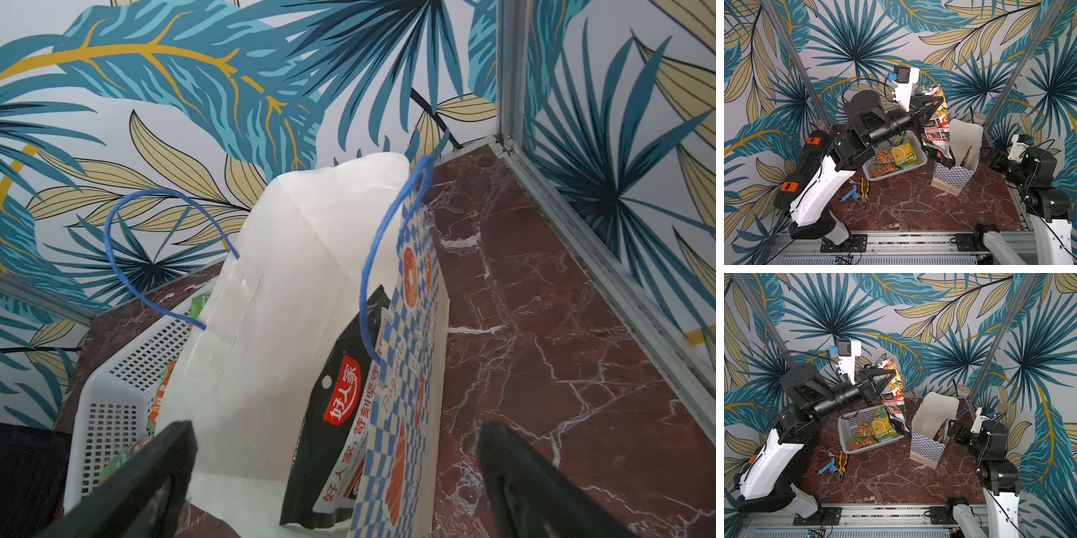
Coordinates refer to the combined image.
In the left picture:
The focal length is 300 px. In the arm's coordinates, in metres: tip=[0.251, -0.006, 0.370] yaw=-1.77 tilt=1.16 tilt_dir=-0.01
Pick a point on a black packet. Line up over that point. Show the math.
Black packet: at (341, 404)
Where the gripper would land: (453, 494)
Gap right in the image: about -0.051 m
Gap up in the image: about 0.044 m
Image right, in the arm's axes = (cos(yaw), sin(yaw)) = (cos(-1.77), sin(-1.77)) = (-0.198, -0.980)
Image up, in the arm's axes = (-sin(yaw), cos(yaw)) = (0.980, -0.198)
Move = gap right * image right + gap up * image up = -0.051 * (-0.198, -0.980) + 0.044 * (0.980, -0.198) = (0.053, 0.041) m
Goal = tip + move = (0.251, -0.006) + (0.053, 0.041) = (0.304, 0.035) m
Distance to move = sqrt(0.053^2 + 0.041^2) = 0.067 m
Lined up before moving (within 0.02 m)? 0.067 >= 0.02, so no
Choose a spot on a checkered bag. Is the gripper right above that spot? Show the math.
Checkered bag: at (283, 326)
Where the gripper would land: (453, 494)
Gap right in the image: about -0.156 m
Gap up in the image: about 0.157 m
Image right, in the arm's axes = (cos(yaw), sin(yaw)) = (cos(-1.77), sin(-1.77)) = (-0.198, -0.980)
Image up, in the arm's axes = (-sin(yaw), cos(yaw)) = (0.980, -0.198)
Move = gap right * image right + gap up * image up = -0.156 * (-0.198, -0.980) + 0.157 * (0.980, -0.198) = (0.185, 0.122) m
Goal = tip + move = (0.251, -0.006) + (0.185, 0.122) = (0.436, 0.116) m
Distance to move = sqrt(0.185^2 + 0.122^2) = 0.222 m
Lined up (within 0.02 m)? 0.222 >= 0.02, so no
